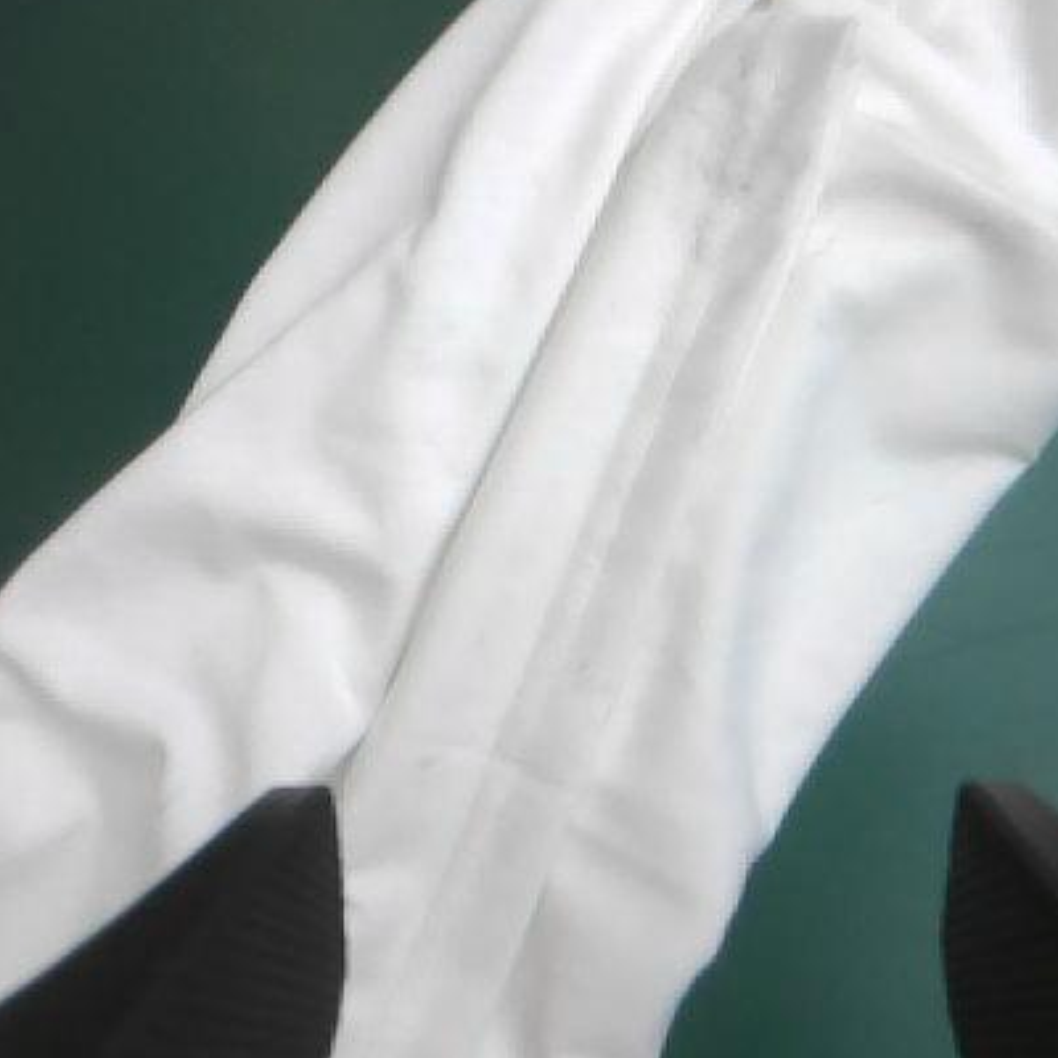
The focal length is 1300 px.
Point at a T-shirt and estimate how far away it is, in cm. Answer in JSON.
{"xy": [575, 493], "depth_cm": 29.3}
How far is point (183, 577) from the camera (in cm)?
29.8
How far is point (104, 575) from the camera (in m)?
0.298
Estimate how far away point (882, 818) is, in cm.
28.8
